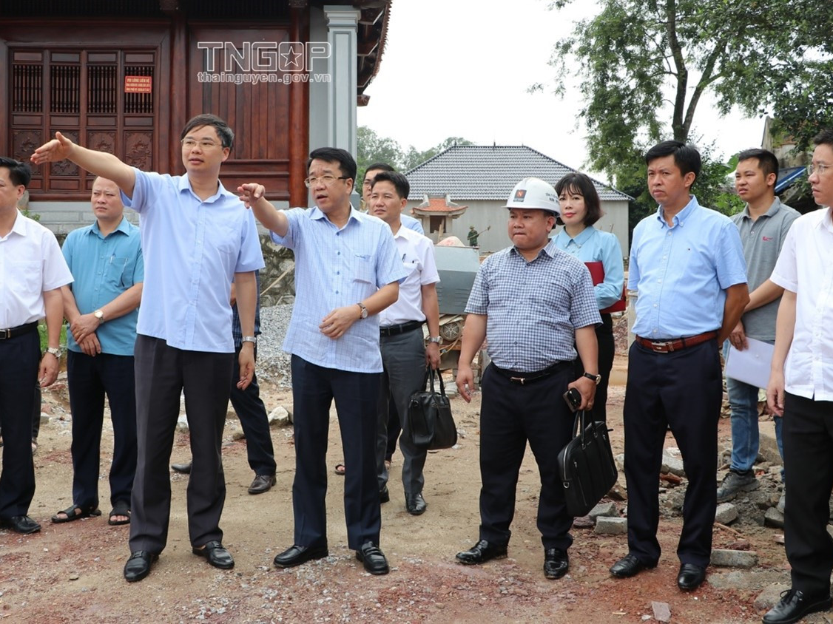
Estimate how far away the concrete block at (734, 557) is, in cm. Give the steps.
Edge pixels: (710, 557), (758, 560)
Real size ≈ 24.1 cm
Size in pixels = √((758 − 710)² + (560 − 557)²) = 48 px
Focal length ≈ 880 px
Depth = focal length × real size / size in pixels = 880 × 24.1 / 48 = 441.8 cm
